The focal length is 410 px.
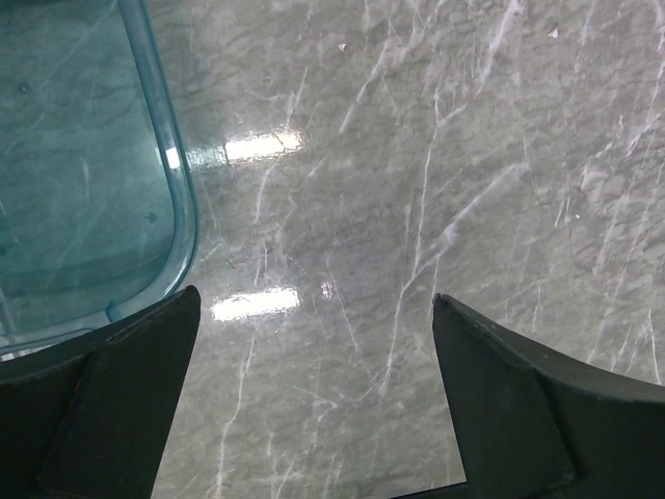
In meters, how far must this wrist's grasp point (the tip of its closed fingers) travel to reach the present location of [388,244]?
0.221

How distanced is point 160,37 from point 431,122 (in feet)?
0.750

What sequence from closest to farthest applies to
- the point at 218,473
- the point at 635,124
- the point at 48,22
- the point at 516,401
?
the point at 516,401, the point at 48,22, the point at 635,124, the point at 218,473

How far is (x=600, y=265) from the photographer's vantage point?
0.380 m

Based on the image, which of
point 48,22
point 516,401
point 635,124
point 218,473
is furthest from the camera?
point 218,473

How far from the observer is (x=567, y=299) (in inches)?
15.16

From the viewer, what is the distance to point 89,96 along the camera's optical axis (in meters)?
0.320

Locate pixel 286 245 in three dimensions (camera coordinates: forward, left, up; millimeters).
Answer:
(356, 39, 5)

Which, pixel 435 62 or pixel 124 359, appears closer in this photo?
pixel 124 359

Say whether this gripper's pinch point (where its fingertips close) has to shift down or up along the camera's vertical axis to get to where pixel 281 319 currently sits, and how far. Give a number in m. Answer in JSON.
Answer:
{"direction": "down", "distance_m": 0.043}

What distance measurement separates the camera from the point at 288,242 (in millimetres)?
355

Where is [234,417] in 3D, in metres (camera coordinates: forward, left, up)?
(0.385, 0.092, -0.157)

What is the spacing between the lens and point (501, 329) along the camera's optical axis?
108mm

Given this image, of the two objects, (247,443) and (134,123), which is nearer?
(134,123)

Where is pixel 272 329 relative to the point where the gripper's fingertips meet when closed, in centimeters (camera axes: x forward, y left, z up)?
(22.1, 4.7, -5.2)

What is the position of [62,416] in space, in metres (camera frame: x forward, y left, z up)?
(0.073, 0.049, -0.030)

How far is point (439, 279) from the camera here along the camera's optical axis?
37.2 centimetres

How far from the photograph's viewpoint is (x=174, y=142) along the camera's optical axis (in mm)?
257

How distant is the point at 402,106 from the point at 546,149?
13.4 centimetres

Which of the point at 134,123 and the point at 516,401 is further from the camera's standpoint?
the point at 134,123

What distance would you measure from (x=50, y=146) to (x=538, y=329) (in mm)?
460

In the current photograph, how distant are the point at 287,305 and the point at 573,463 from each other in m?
0.312

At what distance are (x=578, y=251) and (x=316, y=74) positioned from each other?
0.286m

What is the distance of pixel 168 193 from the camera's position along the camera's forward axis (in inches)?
13.40

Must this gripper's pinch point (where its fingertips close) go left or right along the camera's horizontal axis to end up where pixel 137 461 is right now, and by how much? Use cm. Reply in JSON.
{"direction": "left", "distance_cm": 4.4}

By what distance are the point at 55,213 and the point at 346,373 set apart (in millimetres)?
289

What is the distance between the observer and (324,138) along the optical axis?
340 mm
